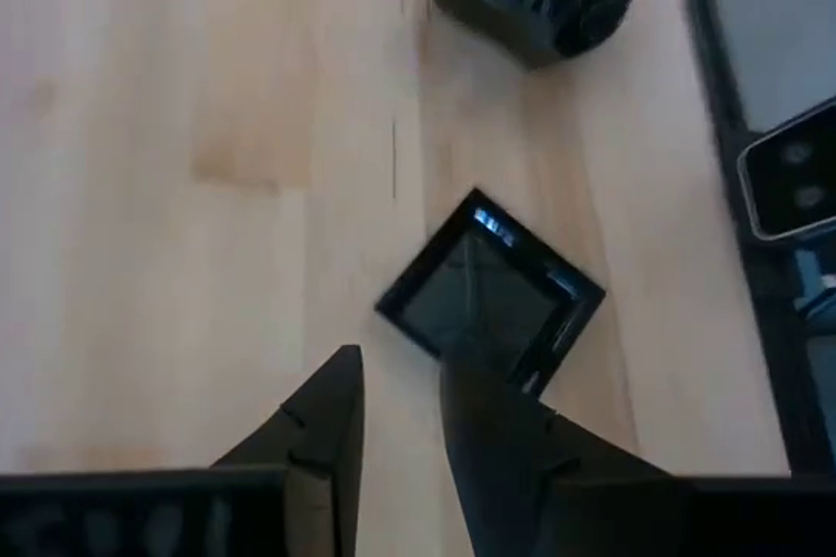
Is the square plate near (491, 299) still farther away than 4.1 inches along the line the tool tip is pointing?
No.
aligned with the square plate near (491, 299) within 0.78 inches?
No.
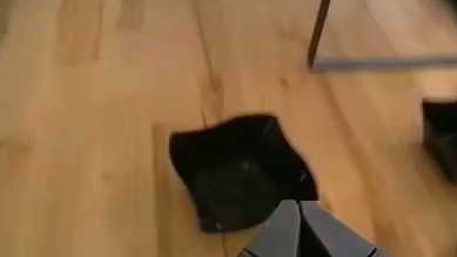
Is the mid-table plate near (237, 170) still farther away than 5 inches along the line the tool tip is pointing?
Yes.
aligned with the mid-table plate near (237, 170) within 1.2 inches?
No.
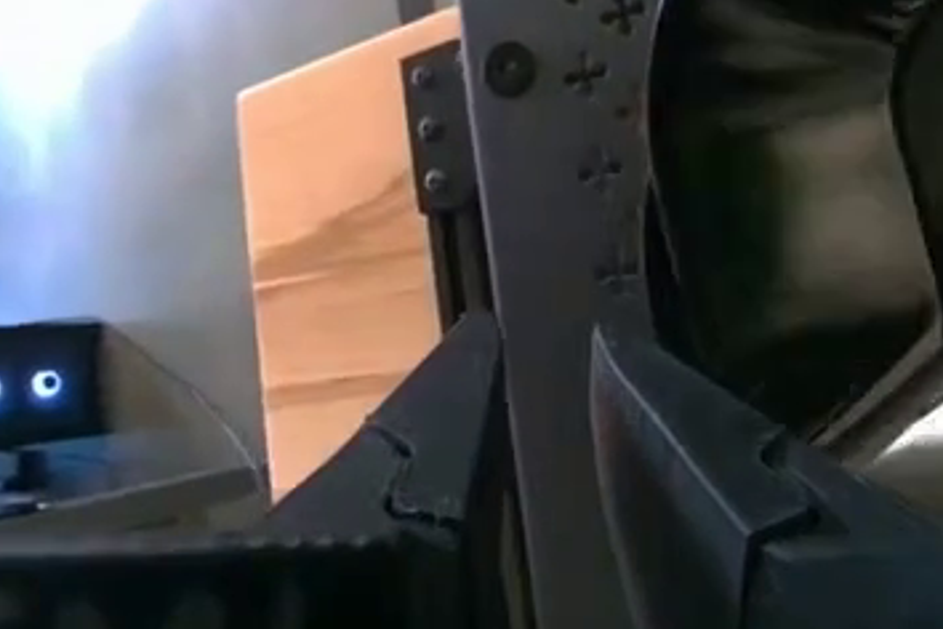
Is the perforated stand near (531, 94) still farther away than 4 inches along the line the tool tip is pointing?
No.
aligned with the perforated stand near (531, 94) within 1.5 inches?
Yes.
